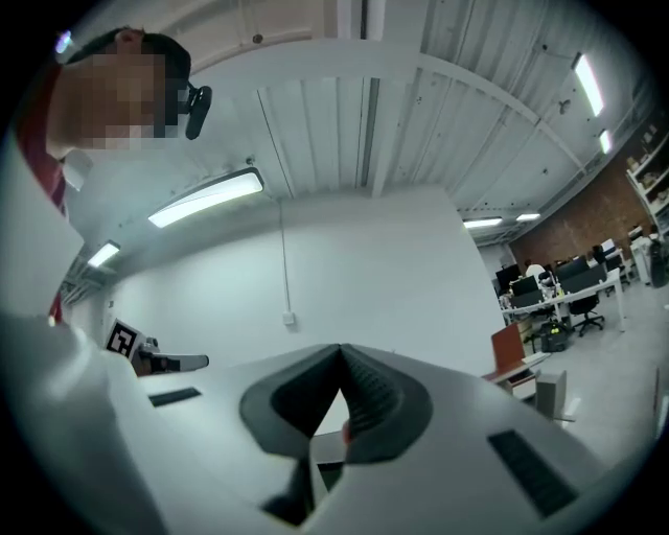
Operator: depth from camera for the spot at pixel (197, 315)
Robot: 3.8 feet
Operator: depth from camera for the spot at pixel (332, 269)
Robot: 4.3 feet
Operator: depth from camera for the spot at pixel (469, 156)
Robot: 4.4 feet
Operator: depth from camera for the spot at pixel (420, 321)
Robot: 3.8 feet
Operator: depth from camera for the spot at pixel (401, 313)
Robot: 3.9 feet
